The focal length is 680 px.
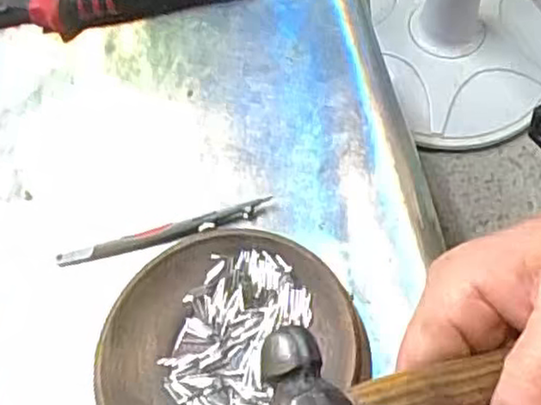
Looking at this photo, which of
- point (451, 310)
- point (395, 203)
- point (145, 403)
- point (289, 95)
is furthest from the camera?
point (289, 95)

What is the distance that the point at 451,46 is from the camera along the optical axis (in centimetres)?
98.9

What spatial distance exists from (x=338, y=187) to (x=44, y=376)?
16.4cm

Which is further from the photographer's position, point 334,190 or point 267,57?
point 267,57

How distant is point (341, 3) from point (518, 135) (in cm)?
63.7

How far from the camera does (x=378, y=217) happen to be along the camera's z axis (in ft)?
1.160

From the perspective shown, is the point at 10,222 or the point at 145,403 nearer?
the point at 145,403

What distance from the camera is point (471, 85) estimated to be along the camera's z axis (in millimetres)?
970

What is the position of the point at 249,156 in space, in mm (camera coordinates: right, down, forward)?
(-11, -26, 377)

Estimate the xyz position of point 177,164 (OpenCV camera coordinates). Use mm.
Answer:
(-49, -21, 374)

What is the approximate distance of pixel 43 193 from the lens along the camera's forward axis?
37.6 cm

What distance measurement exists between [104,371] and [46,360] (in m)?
0.035

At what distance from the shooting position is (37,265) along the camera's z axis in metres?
0.357

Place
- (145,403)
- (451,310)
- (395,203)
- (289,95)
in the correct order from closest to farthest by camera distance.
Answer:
(451,310) → (145,403) → (395,203) → (289,95)

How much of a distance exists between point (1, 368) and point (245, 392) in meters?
0.112

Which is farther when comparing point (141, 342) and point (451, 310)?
point (141, 342)

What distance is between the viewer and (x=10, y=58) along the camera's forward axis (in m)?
0.415

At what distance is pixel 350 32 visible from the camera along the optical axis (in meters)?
0.406

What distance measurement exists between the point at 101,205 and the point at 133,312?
0.217ft

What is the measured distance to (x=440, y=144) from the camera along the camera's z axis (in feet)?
3.197

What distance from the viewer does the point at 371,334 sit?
0.331m

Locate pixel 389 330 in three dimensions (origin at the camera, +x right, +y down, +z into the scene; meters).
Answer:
(0.058, 0.061, 0.330)

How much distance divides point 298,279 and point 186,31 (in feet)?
0.585
